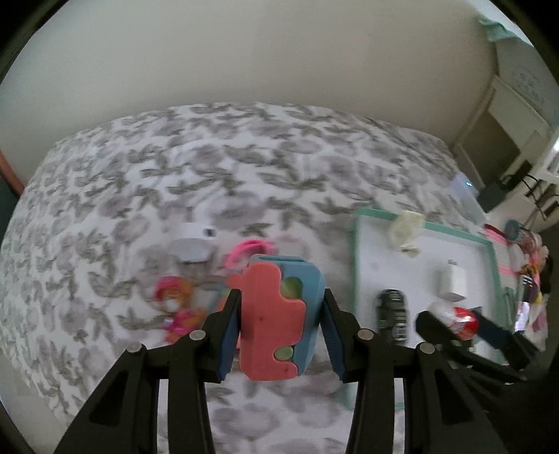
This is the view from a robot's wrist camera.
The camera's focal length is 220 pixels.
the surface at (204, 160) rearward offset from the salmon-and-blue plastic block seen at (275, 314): 21.9 cm
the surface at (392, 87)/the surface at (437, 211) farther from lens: the surface at (392, 87)
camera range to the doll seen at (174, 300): 19.2 cm
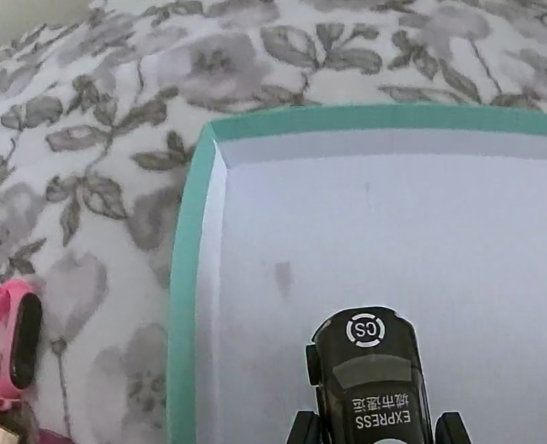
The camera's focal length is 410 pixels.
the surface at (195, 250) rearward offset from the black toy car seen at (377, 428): 6.9 cm
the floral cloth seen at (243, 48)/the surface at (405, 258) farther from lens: the floral cloth seen at (243, 48)
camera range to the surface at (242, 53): 25.1 cm
